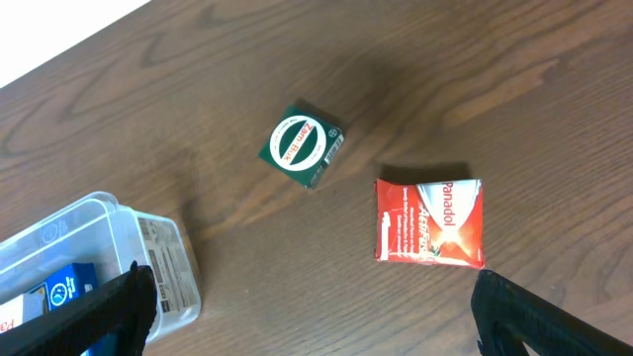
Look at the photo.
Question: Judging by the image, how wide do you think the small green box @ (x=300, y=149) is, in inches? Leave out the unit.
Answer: 2.5

